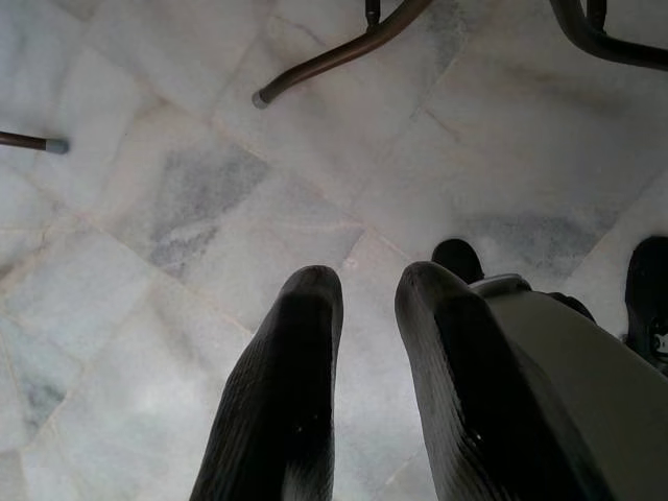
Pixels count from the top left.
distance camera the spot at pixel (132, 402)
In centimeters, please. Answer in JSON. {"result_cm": 75.9}
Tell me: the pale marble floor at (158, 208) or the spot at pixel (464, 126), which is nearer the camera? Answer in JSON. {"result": "spot at pixel (464, 126)"}
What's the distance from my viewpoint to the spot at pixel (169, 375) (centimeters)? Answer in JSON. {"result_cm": 74.1}
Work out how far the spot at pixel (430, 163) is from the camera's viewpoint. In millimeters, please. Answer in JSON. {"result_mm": 644}
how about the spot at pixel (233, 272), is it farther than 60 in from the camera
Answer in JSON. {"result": false}
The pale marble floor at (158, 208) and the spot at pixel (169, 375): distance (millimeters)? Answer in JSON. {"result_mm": 293}
